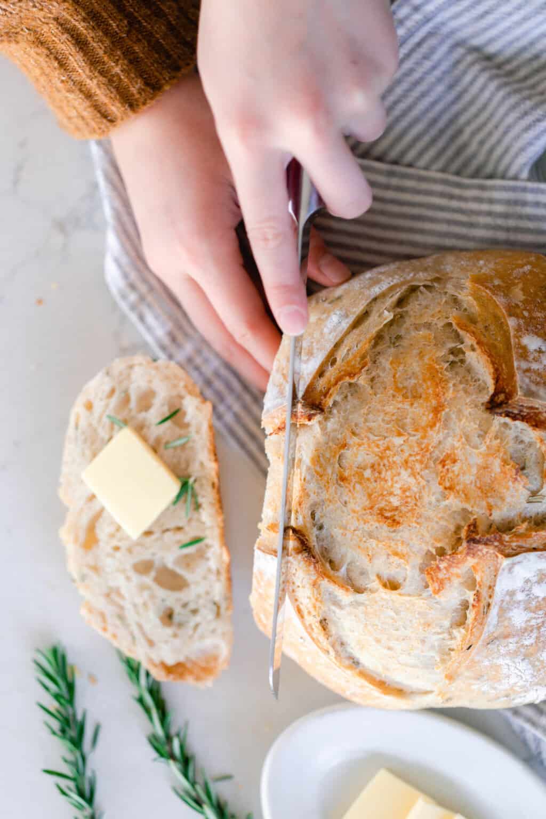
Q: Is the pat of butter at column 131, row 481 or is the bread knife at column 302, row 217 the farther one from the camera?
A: the pat of butter
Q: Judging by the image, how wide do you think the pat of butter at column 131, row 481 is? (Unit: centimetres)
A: approximately 3.8 cm
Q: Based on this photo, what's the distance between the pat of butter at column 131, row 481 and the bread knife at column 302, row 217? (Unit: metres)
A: approximately 0.174 m
